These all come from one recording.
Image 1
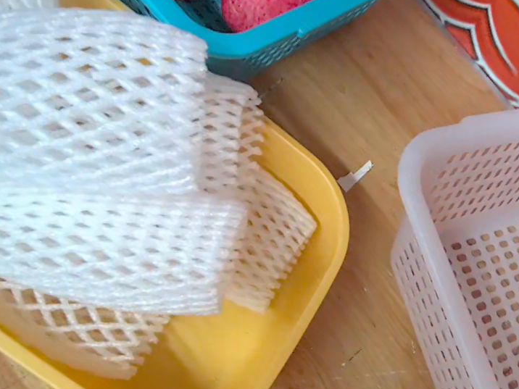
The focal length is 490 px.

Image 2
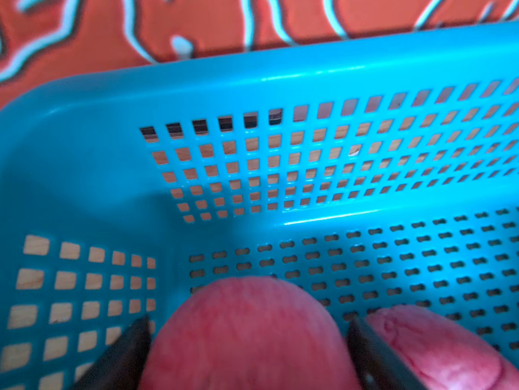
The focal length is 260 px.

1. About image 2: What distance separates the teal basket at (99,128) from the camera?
Around 3.8 in.
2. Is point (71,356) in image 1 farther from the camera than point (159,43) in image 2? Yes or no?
Yes.
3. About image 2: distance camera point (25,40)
Around 6.1 in.
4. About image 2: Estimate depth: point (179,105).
Around 3.8 in.
